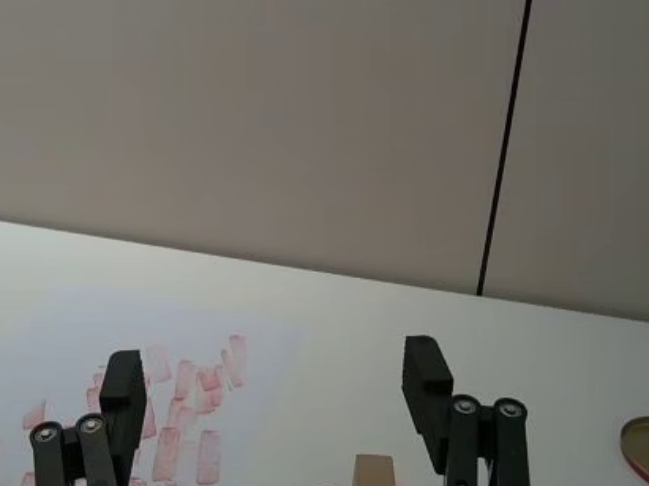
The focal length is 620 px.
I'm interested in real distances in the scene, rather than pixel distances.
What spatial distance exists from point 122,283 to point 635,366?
392 millimetres

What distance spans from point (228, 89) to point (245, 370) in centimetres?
22.8

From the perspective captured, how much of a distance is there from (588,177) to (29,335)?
17.02 inches

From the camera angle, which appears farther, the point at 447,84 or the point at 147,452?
the point at 447,84

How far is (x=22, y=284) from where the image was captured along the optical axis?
49.9cm

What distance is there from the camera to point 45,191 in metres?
0.587

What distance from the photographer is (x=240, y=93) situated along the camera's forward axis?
505 millimetres

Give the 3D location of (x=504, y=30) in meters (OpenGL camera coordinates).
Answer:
(0.126, 0.151, -0.446)

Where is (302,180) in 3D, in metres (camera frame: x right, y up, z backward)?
(-0.020, 0.053, -0.528)

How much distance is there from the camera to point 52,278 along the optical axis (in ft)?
1.676

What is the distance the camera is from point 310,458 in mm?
373

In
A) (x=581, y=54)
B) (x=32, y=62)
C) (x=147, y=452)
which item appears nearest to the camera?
(x=147, y=452)

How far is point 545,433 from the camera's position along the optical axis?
0.405m

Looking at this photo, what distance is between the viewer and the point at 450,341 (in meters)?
0.473

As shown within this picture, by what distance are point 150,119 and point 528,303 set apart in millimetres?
356

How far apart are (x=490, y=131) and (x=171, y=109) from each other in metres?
0.262

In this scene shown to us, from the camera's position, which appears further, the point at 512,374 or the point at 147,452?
the point at 512,374

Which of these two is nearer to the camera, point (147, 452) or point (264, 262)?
point (147, 452)

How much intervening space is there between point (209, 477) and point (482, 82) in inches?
12.93

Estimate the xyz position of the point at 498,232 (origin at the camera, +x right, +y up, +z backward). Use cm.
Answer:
(13.7, 0.9, -51.4)

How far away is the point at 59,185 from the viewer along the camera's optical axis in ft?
1.906

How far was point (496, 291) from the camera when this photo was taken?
53.6 cm

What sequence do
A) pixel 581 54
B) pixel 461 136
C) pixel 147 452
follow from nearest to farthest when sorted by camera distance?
pixel 147 452 → pixel 581 54 → pixel 461 136
